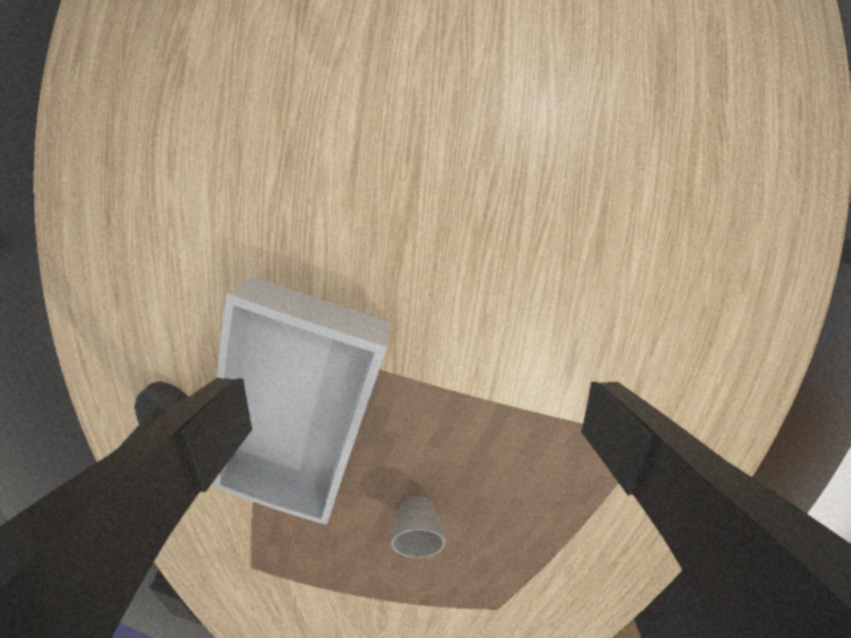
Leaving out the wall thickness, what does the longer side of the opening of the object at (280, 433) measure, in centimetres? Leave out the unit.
20.2
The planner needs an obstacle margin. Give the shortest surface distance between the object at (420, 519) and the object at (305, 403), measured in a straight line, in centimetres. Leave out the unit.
6.8
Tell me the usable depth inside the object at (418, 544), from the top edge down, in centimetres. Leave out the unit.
5.2
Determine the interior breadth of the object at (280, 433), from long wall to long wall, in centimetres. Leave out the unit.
11.0
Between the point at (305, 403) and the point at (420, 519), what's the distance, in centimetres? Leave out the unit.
16.5
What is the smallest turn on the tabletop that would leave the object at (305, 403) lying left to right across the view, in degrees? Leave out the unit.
70
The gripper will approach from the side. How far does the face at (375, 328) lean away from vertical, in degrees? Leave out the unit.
0
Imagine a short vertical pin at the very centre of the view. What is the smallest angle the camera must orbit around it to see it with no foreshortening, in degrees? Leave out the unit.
69
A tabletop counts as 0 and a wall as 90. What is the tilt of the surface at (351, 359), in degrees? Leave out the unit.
0
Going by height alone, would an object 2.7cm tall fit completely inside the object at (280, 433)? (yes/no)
Yes
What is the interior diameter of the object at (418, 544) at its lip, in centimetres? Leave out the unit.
5.2
